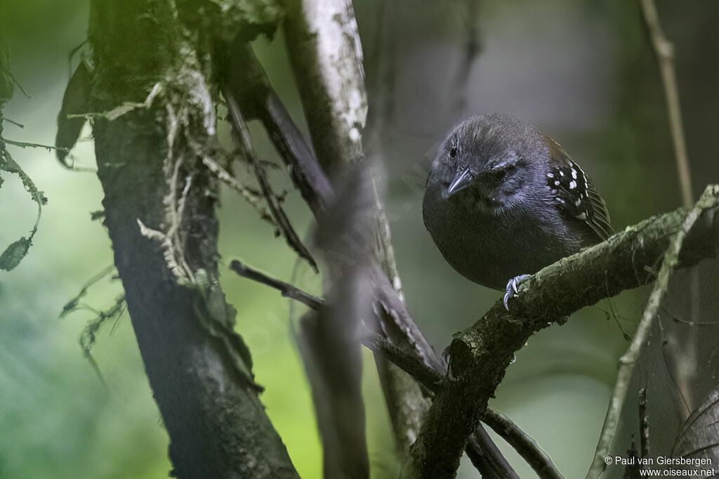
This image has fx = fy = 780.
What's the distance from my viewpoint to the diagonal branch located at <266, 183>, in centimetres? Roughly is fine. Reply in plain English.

In this image, the depth of the diagonal branch located at <266, 183> is roughly 29 cm.

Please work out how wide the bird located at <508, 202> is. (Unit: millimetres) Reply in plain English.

Width-wise, the bird located at <508, 202> comes in at 57 mm.

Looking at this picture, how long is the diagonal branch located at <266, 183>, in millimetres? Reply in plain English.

Lengthwise, the diagonal branch located at <266, 183> comes in at around 76 mm.

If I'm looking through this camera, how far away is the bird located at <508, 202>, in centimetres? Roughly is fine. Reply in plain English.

The bird located at <508, 202> sits 27 cm from the camera.

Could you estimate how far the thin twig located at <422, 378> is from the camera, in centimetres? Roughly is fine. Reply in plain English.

The estimated depth of the thin twig located at <422, 378> from the camera is 27 cm.

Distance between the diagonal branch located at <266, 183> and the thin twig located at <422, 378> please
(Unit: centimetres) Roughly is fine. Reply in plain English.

Straight-line distance, the diagonal branch located at <266, 183> to the thin twig located at <422, 378>: 9 cm.

